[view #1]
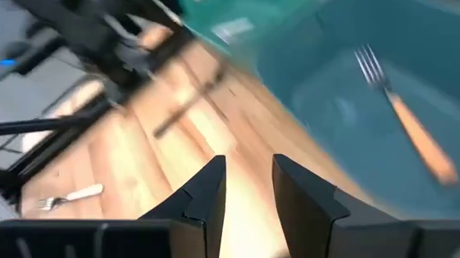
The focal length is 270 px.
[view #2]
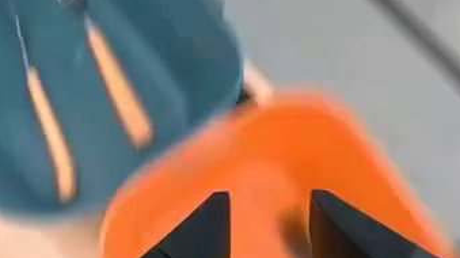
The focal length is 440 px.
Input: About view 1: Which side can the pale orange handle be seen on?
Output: Right.
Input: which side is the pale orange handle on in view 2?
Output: Left.
